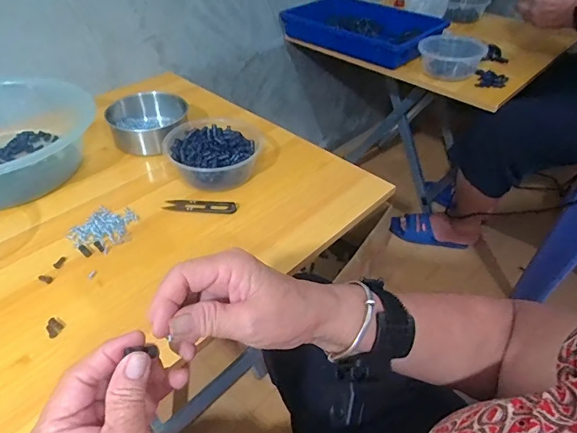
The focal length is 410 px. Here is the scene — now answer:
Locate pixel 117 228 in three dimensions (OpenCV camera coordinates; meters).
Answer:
(-0.218, 0.015, 0.526)

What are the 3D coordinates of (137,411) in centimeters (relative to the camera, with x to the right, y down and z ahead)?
(-8.2, 10.6, 22.4)

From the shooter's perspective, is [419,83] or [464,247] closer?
[419,83]

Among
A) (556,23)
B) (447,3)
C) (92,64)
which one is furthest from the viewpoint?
(447,3)

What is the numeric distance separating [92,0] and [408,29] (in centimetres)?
61.9

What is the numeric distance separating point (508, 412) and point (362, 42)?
741 millimetres

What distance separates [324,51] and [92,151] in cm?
55.1

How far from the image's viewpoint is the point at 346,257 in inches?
41.61

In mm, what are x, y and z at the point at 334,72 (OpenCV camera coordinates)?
(131, -412, 1187)

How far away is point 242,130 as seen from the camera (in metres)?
0.630

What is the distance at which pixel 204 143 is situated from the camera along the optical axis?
60.9 cm

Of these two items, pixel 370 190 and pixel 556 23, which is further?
pixel 556 23

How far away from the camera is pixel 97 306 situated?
0.448m

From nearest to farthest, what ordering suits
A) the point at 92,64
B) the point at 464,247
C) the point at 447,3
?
1. the point at 92,64
2. the point at 447,3
3. the point at 464,247

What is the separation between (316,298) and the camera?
0.268 metres

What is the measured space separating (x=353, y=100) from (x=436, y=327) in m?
1.050

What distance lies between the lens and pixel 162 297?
249 millimetres

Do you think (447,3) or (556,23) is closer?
(556,23)

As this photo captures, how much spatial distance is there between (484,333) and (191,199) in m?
0.398

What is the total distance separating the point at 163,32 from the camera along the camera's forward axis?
0.806m

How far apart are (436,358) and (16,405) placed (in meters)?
0.365

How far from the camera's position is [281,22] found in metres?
0.964

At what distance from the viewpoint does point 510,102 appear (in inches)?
29.53
